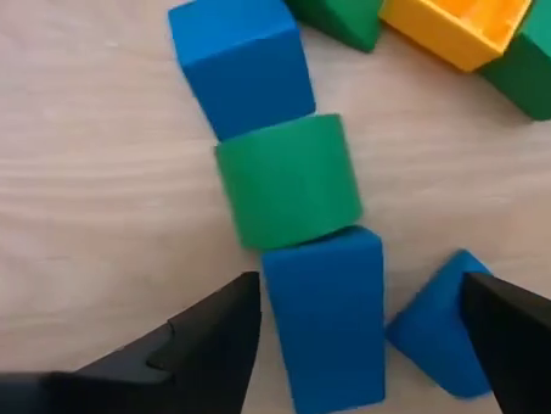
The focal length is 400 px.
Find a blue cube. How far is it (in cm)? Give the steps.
Location: (241, 61)
Edge pixels: (186, 77), (301, 42)
Size in pixels = √((301 − 186)² + (77 − 42)²) = 120 px
Actual size ≈ 2.9 cm
Depth = focal length × actual size ÷ size in pixels = 400 × 2.9 ÷ 120 = 9.7 cm
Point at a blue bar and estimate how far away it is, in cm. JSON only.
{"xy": [325, 319], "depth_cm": 10.6}
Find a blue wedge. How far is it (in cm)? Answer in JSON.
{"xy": [438, 339], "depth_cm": 11.7}
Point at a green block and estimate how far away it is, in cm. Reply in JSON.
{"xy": [288, 180], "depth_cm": 10.0}
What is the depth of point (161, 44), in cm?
11.0
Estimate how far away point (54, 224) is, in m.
0.113
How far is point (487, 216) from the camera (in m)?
0.126
